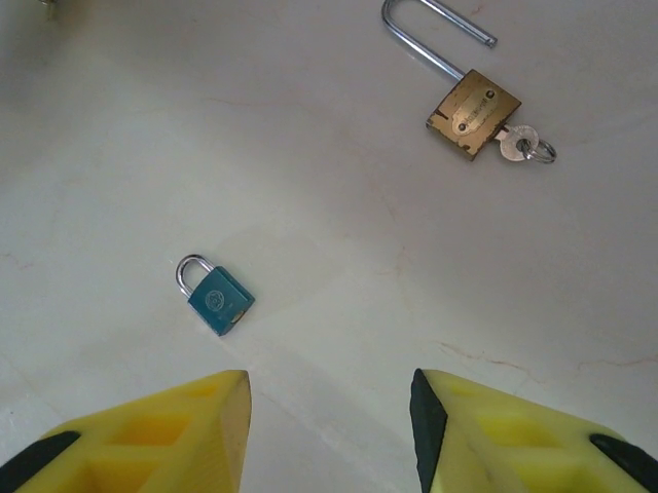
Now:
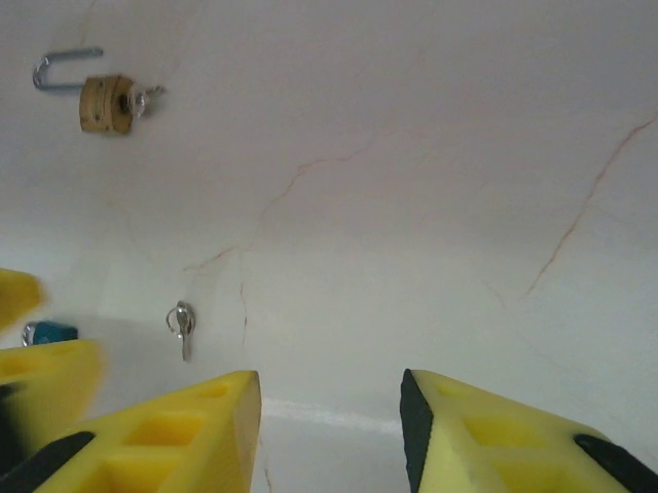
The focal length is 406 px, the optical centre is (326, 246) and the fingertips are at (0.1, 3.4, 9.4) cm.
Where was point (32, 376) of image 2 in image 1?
out of view
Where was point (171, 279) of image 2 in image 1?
[421, 349]
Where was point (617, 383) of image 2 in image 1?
out of view
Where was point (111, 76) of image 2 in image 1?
[510, 95]
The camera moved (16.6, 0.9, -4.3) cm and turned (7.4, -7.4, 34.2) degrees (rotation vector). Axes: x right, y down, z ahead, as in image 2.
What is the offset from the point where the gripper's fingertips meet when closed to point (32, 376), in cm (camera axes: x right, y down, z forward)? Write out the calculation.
Same point in image 1: out of view, so can't triangulate
Depth ≈ 11.4 cm
Right of the camera ≈ -8.4 cm
Down from the camera ≈ 3.7 cm
From the fingertips = (right, down, depth) - fingertips = (-8.4, 3.7, 11.4) - (0.1, 3.4, 9.4) = (-8.5, 0.3, 2.0) cm
Between the fingers? no
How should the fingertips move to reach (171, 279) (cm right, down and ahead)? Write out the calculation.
Same point in image 1: (421, 349)
Lens distortion: small
Corrected for the turn = (421, 349) rotated by (-7.4, 7.4, -34.2) degrees = (541, 316)
Disparity in x = 541 - 171 = 370 px
Pixels from centre = 541 - 326 = 215 px
Depth = (focal length · move right - pixels from centre · move ahead) / disparity = (406 · 16.6 - 215 · (-4.3)) / 370 = (6739.6 - (-924.5)) / 370 = 7664.1 / 370 = 20.7 cm
Right of the camera = (x - centre x) · depth / focal length = (171 - 326) · 20.7 / 406 = -7.9 cm
Down from the camera = (y - centre y) · depth / focal length = (279 - 246) · 20.7 / 406 = 1.7 cm
From the fingertips = (right, down, depth) - fingertips = (-7.9, 1.7, 20.7) - (0.1, 3.4, 9.4) = (-8.0, -1.7, 11.3) cm
Between the fingers? no
